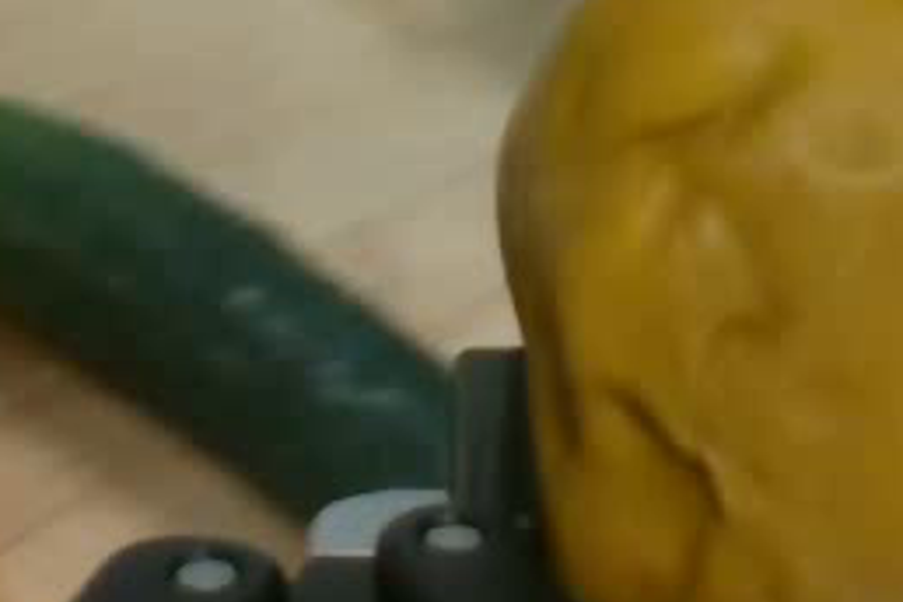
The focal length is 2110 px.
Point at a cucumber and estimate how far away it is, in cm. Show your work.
Position in the image: (54, 222)
Edges: (103, 381), (222, 204)
Size in the image = √((222 - 103)² + (381 - 204)²) = 213 px
Physical size ≈ 3.8 cm
Depth = focal length · physical size / size in the image = 2110 · 3.8 / 213 = 37.6 cm
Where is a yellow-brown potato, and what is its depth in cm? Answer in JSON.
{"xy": [855, 439], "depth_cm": 13.3}
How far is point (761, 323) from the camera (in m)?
0.136
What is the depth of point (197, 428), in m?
0.372
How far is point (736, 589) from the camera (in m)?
0.131
